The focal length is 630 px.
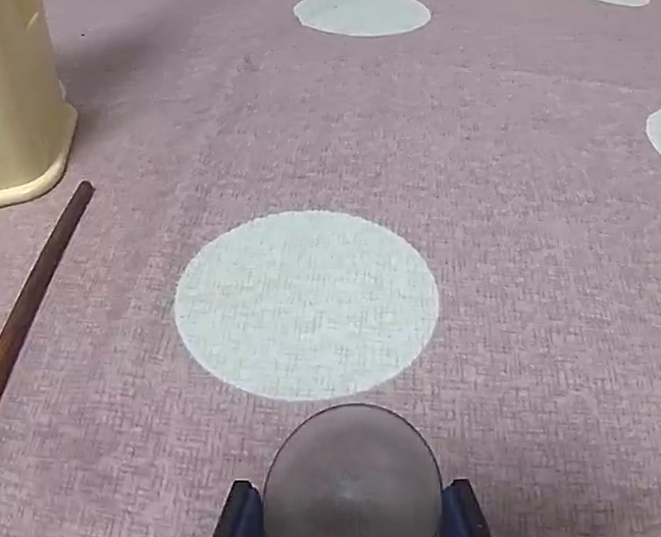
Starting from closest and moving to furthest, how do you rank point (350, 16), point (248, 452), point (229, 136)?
1. point (248, 452)
2. point (229, 136)
3. point (350, 16)

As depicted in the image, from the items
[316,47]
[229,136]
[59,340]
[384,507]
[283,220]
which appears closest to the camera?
[384,507]

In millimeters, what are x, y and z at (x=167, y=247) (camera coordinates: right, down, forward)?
(-48, -7, 183)

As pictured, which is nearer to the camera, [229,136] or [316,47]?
[229,136]

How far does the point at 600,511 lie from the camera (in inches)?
4.86

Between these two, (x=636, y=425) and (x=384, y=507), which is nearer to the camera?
(x=384, y=507)

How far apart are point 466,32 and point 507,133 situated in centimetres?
9.7

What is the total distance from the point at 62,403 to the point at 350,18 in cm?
24.2

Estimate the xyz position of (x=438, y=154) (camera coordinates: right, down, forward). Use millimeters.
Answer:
(38, -41, 218)

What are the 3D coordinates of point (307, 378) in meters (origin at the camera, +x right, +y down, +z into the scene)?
(-0.006, 0.027, 0.152)

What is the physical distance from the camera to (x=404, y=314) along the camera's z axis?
166 mm

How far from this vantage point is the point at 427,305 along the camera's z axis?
16.8 cm

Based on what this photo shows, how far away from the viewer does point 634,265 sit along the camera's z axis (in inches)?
7.00

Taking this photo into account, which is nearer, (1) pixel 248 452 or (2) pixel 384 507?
(2) pixel 384 507

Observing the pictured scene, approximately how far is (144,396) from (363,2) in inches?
10.23

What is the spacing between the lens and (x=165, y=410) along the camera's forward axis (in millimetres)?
146

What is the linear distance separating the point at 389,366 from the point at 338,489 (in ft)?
0.148

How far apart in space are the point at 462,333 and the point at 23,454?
11.7cm

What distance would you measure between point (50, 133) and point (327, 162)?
104 millimetres

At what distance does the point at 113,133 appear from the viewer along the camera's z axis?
23.8 cm

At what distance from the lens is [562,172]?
21.1 cm

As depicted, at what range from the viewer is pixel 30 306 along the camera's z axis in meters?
0.171

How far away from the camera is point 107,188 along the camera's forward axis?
8.36 inches
